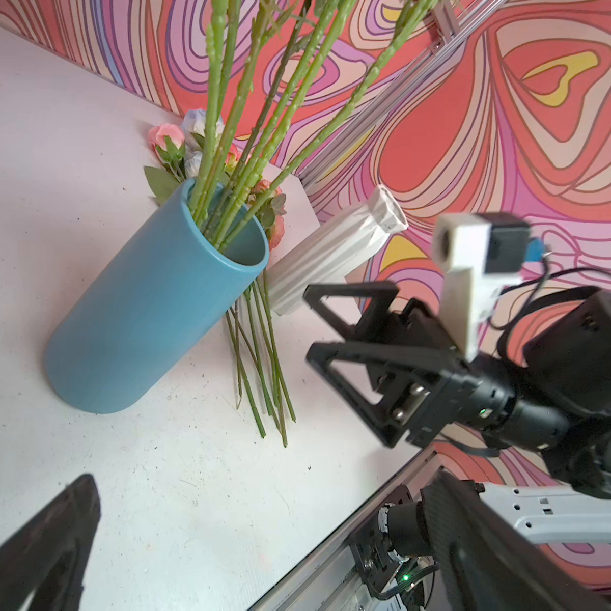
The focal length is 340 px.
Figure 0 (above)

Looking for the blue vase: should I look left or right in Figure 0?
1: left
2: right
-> 1
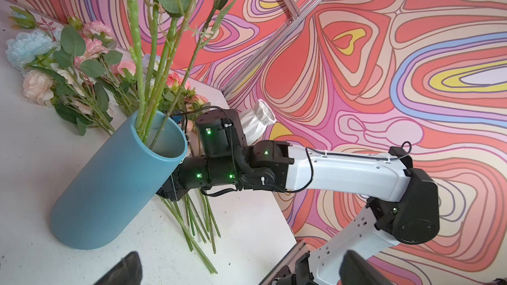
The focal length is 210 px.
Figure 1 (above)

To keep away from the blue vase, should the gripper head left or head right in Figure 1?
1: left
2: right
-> 2
